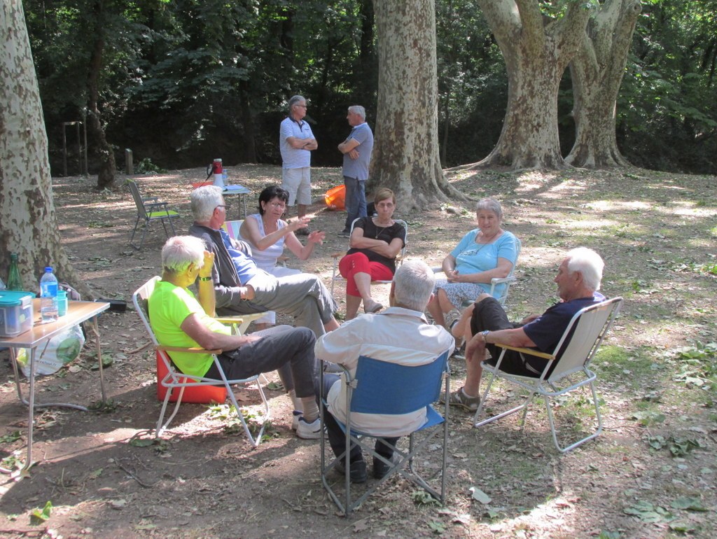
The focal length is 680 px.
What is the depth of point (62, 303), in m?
3.63
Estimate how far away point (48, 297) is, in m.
3.50
